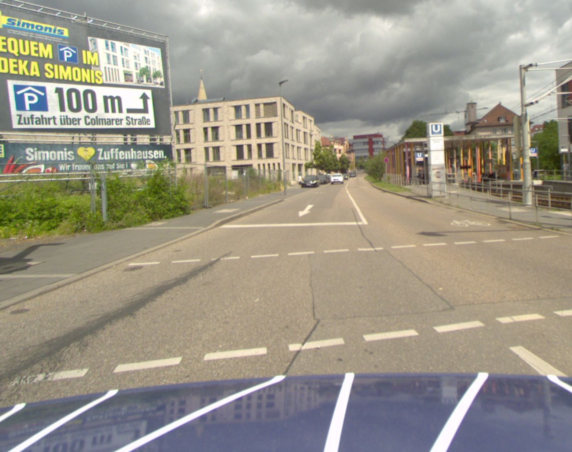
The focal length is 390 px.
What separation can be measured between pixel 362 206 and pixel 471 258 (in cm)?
1164

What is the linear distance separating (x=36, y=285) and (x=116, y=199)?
640 cm

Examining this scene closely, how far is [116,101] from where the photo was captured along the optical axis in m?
15.9

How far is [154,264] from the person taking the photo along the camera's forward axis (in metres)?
8.45

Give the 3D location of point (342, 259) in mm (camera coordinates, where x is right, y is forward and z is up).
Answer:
(1161, 7681, -632)

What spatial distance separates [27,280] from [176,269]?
2288 millimetres

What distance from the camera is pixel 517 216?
1286 cm

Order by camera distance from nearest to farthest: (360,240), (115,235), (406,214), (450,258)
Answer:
(450,258)
(360,240)
(115,235)
(406,214)

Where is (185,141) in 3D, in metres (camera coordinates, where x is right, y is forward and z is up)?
(-16.74, 71.15, 14.90)

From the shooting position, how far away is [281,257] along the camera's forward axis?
8306mm

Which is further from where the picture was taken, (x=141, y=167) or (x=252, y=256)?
(x=141, y=167)

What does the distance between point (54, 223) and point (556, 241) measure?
1310cm

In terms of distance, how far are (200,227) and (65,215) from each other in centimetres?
362

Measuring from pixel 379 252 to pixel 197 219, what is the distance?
8.38 m

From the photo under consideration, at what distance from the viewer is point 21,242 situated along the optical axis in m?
11.7

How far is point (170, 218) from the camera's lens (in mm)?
14697

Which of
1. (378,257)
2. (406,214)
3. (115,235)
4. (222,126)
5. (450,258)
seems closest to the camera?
(450,258)

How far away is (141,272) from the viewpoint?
772 cm

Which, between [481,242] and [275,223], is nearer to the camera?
[481,242]

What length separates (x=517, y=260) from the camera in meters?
6.78

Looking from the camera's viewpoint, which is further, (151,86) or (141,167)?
(151,86)

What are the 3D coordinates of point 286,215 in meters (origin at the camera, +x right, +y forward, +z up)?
(0.16, 16.17, 0.48)

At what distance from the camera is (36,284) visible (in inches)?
283
